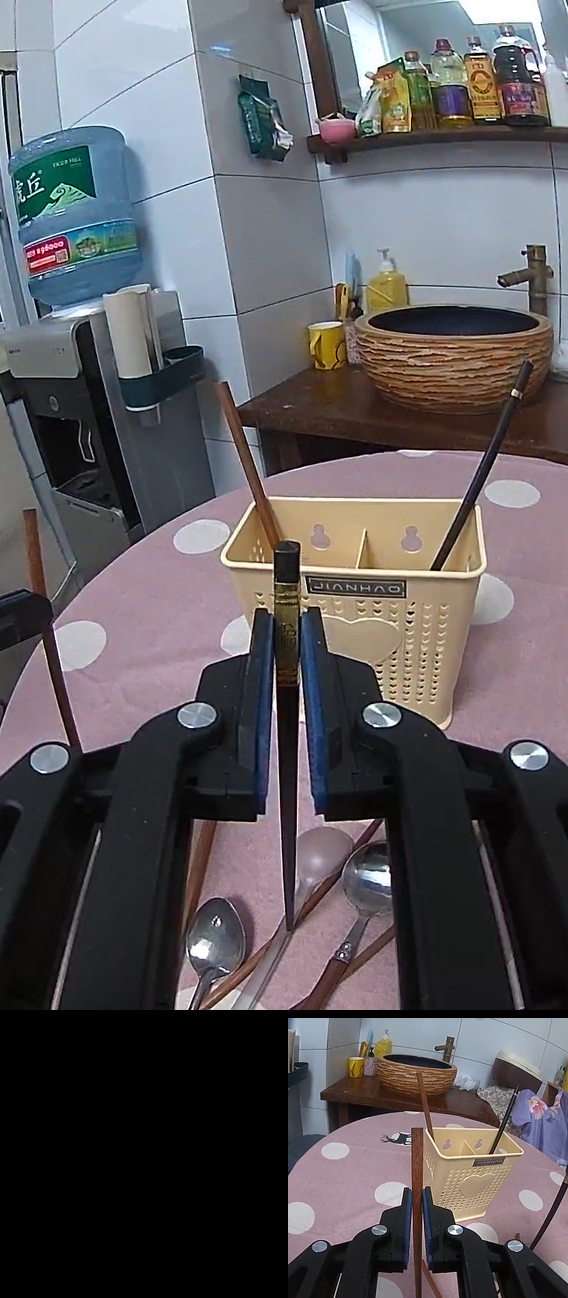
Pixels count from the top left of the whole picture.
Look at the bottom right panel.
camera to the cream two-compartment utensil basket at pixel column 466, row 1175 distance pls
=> Approximately 26cm
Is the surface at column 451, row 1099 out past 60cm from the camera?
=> Yes
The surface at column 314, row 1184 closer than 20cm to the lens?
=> No
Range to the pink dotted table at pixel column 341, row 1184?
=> Approximately 35cm
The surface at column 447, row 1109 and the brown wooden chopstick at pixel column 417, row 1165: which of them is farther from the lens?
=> The surface at column 447, row 1109
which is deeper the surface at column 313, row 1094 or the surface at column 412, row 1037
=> The surface at column 412, row 1037
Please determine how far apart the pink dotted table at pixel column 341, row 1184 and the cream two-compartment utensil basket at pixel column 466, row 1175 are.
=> Approximately 24cm
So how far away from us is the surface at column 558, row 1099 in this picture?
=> Approximately 93cm
